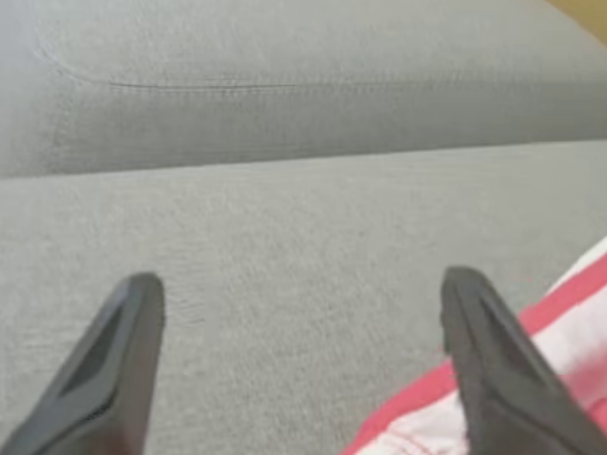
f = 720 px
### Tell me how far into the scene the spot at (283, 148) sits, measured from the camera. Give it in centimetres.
52.0 centimetres.

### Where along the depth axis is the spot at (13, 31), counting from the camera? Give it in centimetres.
55.3 centimetres.

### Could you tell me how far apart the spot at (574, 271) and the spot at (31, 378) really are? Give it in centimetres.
19.3 centimetres.

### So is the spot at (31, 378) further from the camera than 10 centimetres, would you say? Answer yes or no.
Yes.

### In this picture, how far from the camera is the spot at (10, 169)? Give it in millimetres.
512 millimetres.

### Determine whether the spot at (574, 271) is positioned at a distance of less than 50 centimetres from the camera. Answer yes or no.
Yes.

